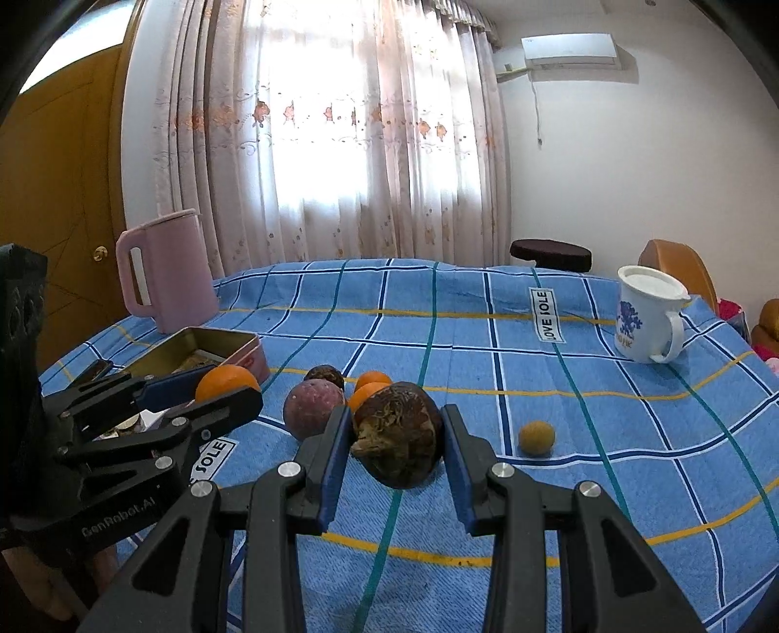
From the camera's view, which of left or right makes the statement 'the brown fruit at x=398, y=427 lies to the ___ of the pink pitcher' untrue?
A. left
B. right
-> A.
If the small yellow-brown ball fruit at x=536, y=436 were put where the pink pitcher is and the pink pitcher where the small yellow-brown ball fruit at x=536, y=436 is, would the pink pitcher be moving away from the camera?
A. yes
B. no
-> B.
To make space for a caption beside the pink pitcher, away from the small yellow-brown ball fruit at x=536, y=436, should the image be padded on the right or left edge?
A. right
B. left
-> B.
In the camera image, the small yellow-brown ball fruit at x=536, y=436 is absent from which side of the brown fruit at x=398, y=427: left or right?
A. left
B. right
-> A.
If the photo is trimmed a little at a time from the top, which of the pink pitcher or the small yellow-brown ball fruit at x=536, y=436 gets cut off first?
A. the small yellow-brown ball fruit
B. the pink pitcher
-> B.
Printing this photo line by line beginning at the top, would the brown fruit at x=398, y=427 start printing earlier than the pink pitcher?
A. yes
B. no
-> B.
